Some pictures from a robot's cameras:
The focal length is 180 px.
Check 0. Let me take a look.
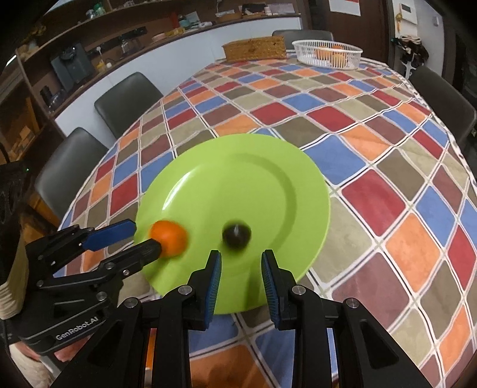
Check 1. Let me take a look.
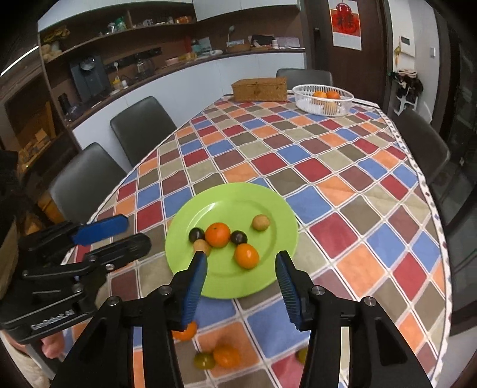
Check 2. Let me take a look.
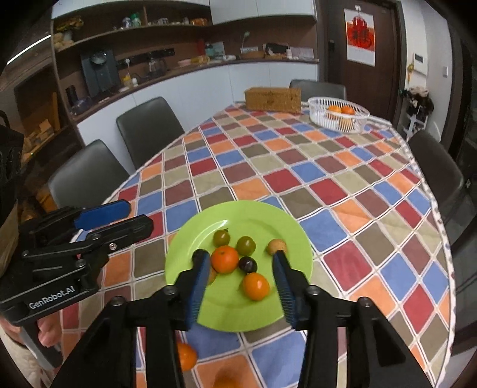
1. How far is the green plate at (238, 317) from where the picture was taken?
200 mm
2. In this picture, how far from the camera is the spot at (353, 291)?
210 mm
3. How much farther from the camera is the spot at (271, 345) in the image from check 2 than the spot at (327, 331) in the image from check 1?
125 mm
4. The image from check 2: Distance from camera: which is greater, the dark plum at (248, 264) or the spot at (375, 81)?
the spot at (375, 81)
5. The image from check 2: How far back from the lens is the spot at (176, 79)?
1033 mm
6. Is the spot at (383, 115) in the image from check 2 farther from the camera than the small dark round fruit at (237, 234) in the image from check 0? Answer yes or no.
yes
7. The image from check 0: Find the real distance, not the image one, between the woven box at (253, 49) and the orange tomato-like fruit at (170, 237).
765 mm
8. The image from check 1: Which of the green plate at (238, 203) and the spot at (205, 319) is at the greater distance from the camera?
the green plate at (238, 203)
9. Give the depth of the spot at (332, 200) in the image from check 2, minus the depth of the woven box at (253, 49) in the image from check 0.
-201 mm
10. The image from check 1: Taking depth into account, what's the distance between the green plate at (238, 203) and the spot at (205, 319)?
211 mm
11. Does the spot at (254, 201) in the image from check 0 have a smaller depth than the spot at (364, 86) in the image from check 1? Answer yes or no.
yes
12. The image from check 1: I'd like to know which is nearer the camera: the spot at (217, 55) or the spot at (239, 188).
the spot at (239, 188)
